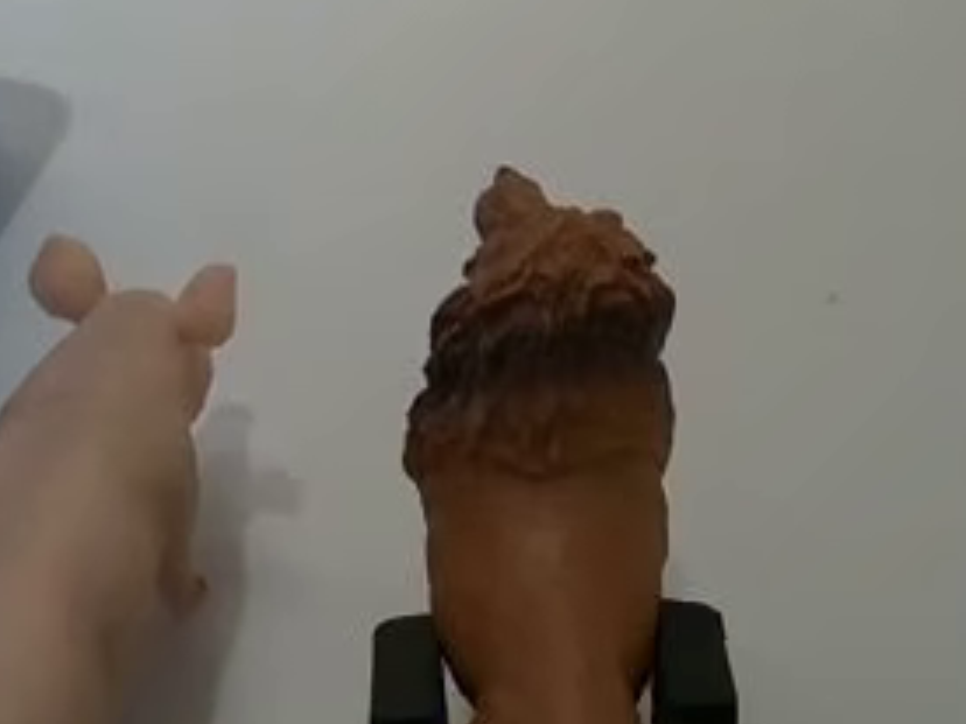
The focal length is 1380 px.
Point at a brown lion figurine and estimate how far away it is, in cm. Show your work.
Location: (540, 410)
Edges: (429, 549), (663, 556)
Apparent size = √((663 - 429)² + (556 - 549)²) = 234 px
Actual size ≈ 2.8 cm
Distance = focal length · actual size / apparent size = 1380 · 2.8 / 234 = 16.5 cm
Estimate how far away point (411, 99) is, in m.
0.31
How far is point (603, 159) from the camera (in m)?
0.30
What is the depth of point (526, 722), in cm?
15.4
